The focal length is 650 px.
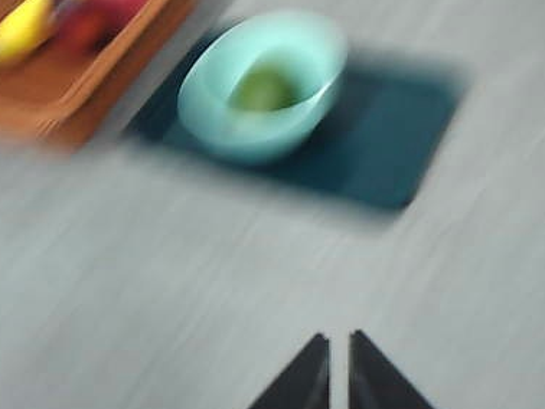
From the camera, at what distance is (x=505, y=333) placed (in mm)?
413

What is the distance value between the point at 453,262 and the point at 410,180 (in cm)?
7.9

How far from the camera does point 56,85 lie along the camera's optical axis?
2.109 ft

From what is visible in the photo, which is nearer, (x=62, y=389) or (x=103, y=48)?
(x=62, y=389)

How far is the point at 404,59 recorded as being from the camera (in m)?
0.59

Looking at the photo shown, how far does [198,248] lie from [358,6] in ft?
1.04

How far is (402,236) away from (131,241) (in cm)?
21.1

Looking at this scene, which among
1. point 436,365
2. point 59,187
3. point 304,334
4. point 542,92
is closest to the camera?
point 436,365

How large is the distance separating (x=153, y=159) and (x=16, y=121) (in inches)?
4.27

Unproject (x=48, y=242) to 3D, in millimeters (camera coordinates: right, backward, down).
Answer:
(-176, -537, 30)

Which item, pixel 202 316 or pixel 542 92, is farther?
pixel 542 92

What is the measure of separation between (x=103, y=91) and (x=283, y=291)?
259 millimetres

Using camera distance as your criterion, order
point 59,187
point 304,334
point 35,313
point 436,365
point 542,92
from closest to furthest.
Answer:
point 436,365, point 304,334, point 35,313, point 542,92, point 59,187

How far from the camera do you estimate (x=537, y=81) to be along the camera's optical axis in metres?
0.55

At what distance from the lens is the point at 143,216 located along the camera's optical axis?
53.4 centimetres

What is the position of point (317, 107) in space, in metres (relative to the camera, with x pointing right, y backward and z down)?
(0.035, -0.503, -0.076)

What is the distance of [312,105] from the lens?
0.49 m

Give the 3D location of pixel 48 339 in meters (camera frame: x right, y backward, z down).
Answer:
(-0.157, -0.480, 0.095)

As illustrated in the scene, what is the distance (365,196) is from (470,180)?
8.3 centimetres

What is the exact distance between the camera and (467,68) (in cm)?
57.2

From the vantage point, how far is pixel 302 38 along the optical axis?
1.780 feet

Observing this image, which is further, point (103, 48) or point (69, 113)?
point (103, 48)

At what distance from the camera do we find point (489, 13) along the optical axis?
613 mm
